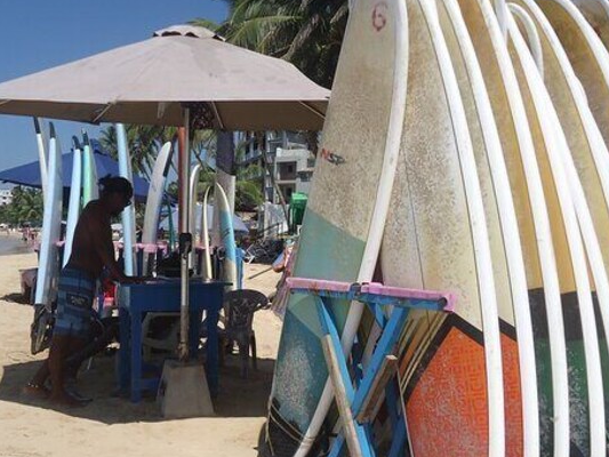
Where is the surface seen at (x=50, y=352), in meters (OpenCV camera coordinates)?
(-1.89, 0.92, 4.86)

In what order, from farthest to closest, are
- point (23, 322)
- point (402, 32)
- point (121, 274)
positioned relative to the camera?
point (23, 322) → point (121, 274) → point (402, 32)

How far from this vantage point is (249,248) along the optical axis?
26917 mm

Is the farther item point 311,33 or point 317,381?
point 311,33

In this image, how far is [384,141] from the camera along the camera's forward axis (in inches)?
124

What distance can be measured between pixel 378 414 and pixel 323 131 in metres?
1.51

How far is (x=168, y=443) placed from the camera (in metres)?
4.06

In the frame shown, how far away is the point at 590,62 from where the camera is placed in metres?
3.61

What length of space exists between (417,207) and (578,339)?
858mm

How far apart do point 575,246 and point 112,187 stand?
333cm

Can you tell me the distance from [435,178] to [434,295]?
1.66 ft

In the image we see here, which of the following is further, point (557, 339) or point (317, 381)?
point (317, 381)

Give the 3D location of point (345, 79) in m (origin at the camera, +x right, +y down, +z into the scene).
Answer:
(0.21, -0.77, 3.52)

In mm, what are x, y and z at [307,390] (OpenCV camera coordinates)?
(16, 828, 3407)

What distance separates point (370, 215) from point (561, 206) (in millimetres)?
809

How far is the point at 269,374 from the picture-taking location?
20.8ft

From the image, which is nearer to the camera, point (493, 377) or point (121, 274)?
point (493, 377)

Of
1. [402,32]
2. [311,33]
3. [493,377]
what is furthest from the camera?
[311,33]

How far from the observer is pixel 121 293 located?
17.3 feet

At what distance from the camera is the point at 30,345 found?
711 cm

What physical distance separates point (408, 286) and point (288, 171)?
175ft

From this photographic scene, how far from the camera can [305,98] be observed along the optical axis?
4280 millimetres

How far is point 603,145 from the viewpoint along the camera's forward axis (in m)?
3.21
